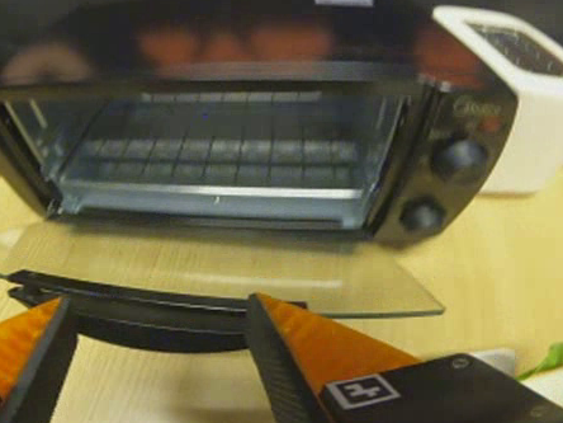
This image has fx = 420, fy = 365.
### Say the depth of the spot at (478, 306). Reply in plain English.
I'd say 0.307 m.

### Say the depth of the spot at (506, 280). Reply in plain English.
The depth is 0.322 m.

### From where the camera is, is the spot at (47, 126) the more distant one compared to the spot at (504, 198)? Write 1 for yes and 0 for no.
0

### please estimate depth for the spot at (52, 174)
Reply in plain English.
Its depth is about 0.315 m.

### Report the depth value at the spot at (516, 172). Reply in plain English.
Maybe 0.329 m.

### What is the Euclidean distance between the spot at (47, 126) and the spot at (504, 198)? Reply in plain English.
0.424 m or so.

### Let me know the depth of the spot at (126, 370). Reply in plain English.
Around 0.271 m.

